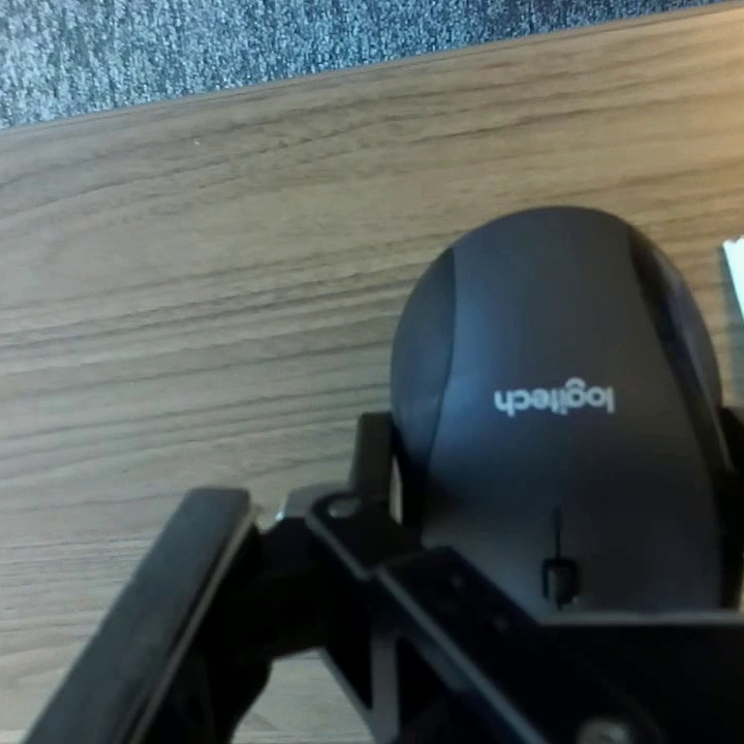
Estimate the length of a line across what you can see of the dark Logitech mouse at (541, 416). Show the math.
True size: about 5.9 cm
Endpoints: (397, 431), (719, 399)
Size in pixels = sqrt((719 - 397)^2 + (431 - 399)^2) = 324 px
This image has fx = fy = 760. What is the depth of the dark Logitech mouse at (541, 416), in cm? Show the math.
Distance from the camera = focal length * true size / size in pixels = 760 * 5.9 / 324 = 13.8 cm
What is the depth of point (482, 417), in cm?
13.3
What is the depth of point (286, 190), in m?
0.24
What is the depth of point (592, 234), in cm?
14.6
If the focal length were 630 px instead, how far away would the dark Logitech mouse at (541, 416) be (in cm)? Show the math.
Distance from the camera = focal length * true size / size in pixels = 630 * 5.9 / 324 = 11.5 cm
